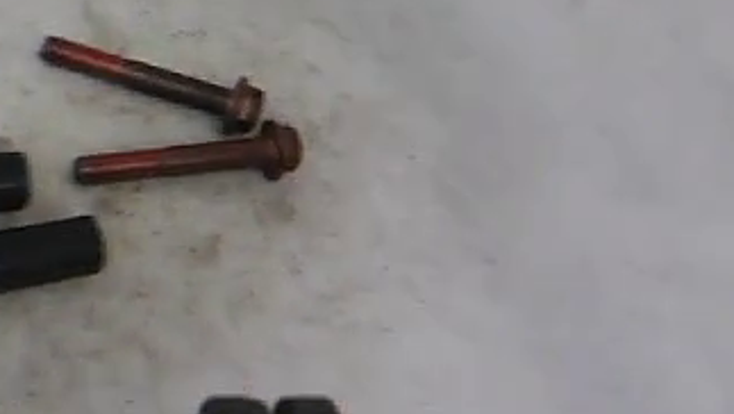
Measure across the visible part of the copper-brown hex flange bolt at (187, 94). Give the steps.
True size: about 6.8 cm
Edge pixels: (54, 65), (260, 111)
Size in pixels = sqrt((260 - 54)^2 + (111 - 65)^2) = 211 px
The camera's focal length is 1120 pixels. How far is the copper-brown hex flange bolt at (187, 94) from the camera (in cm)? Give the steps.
Depth = focal length * true size / size in pixels = 1120 * 6.8 / 211 = 36.1 cm
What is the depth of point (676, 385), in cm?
38.8
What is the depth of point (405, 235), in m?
0.379
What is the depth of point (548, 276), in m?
0.391
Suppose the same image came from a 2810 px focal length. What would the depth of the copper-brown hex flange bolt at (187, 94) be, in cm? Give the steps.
Depth = focal length * true size / size in pixels = 2810 * 6.8 / 211 = 90.6 cm
